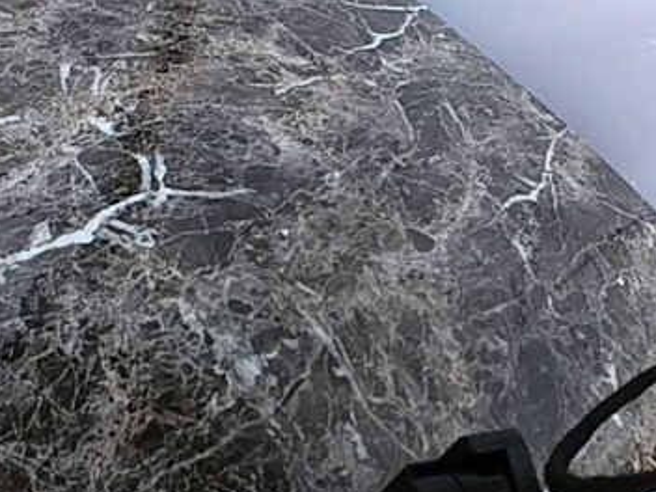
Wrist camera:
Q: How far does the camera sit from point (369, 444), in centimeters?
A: I'd estimate 23.6cm.
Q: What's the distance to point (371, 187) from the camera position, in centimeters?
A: Looks like 34.3cm.
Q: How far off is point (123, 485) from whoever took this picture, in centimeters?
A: Roughly 18.5cm.
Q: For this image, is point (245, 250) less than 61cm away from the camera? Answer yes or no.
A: yes
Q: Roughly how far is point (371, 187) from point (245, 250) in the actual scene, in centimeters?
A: Roughly 9.7cm in a straight line.
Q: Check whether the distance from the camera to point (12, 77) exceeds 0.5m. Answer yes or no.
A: no
